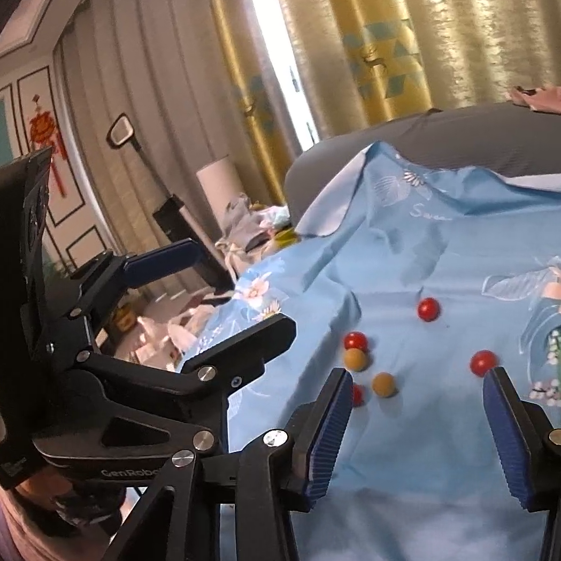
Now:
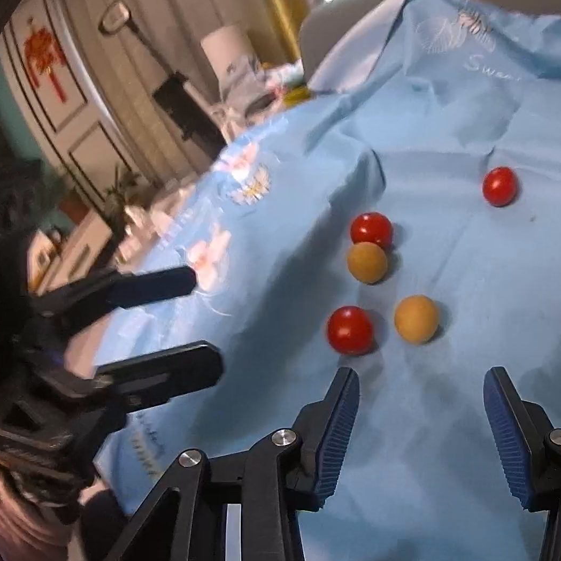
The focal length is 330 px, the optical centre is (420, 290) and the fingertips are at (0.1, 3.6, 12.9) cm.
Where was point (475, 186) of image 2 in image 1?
[413, 311]
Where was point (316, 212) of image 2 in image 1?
[321, 333]
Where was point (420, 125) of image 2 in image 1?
[380, 270]
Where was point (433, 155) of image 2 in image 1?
[388, 295]
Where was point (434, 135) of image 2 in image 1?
[388, 279]
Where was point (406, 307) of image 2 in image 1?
[379, 378]
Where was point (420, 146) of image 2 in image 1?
[380, 288]
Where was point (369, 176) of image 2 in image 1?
[351, 309]
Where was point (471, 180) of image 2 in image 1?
[411, 308]
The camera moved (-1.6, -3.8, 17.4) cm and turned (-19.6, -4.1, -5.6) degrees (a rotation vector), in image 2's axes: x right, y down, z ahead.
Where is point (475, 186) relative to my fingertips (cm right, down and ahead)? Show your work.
Match in image 1: (413, 311)
Lens distortion: too large to triangulate
Depth by eye ≈ 25.1 cm
Right of the camera ≈ 4.4 cm
Down from the camera ≈ -8.2 cm
From the fingertips = (right, down, depth) - fingertips = (4.4, -8.2, 25.1) - (0.1, 3.6, 12.9) = (4.3, -11.8, 12.2) cm
Between the fingers? no
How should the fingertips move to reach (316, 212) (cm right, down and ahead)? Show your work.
Match in image 1: (321, 333)
Lens distortion: small
With the camera's turn undone = (321, 333) rotated by (19.6, 4.1, 5.6) degrees = (347, 210)
Shift in x = 347 - 316 = 31 px
Pixels from centre = 347 - 420 = -73 px
Depth = (focal length × move right - pixels from centre × move ahead) / shift = (330 × (-1.6) - (-73) × 17.4) / 31 = (-528 - (-1270.2)) / 31 = 742.2 / 31 = 23.9 cm
Right of the camera ≈ -7.9 cm
Down from the camera ≈ -6.0 cm
From the fingertips = (right, down, depth) - fingertips = (-7.9, -6.0, 23.9) - (0.1, 3.6, 12.9) = (-8.0, -9.6, 11.0) cm
Between the fingers? no
